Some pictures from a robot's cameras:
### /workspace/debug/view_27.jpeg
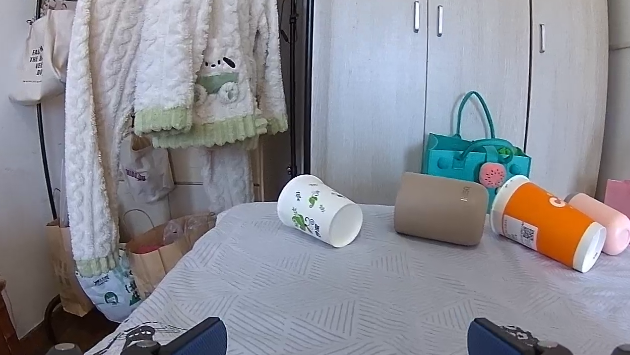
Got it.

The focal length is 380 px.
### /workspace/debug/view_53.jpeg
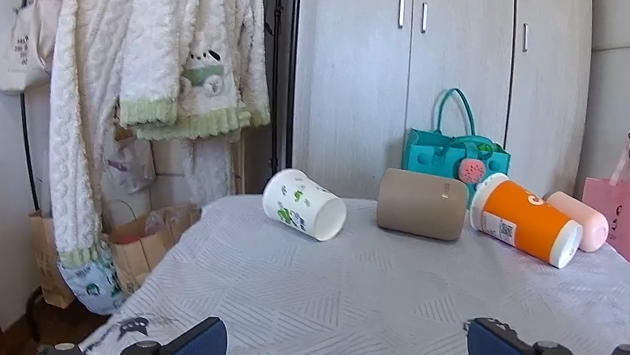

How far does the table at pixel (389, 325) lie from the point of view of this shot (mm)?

Around 286 mm.

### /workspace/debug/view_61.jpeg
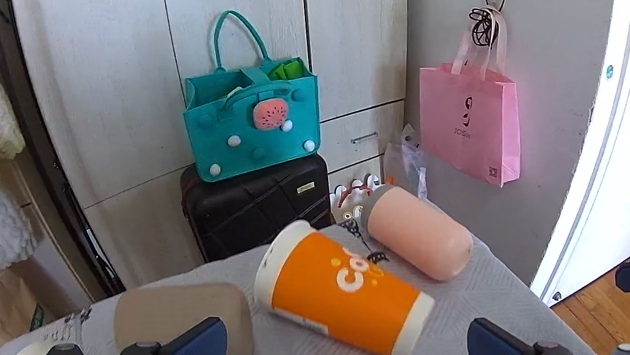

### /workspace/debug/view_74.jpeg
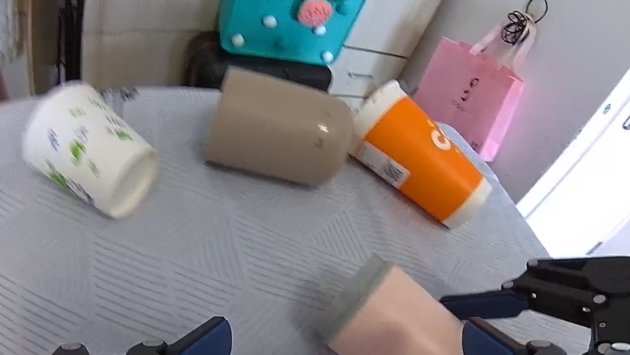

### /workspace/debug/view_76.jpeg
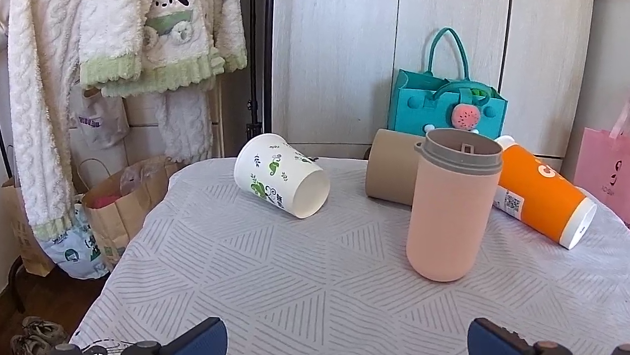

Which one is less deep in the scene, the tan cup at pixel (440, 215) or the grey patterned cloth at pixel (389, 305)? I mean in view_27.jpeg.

Pretty sure it's the grey patterned cloth.

